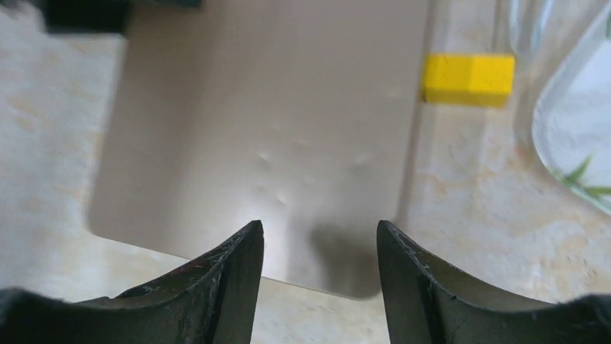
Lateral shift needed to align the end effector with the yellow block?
9.0 centimeters to the right
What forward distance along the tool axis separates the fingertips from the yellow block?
9.9 centimeters
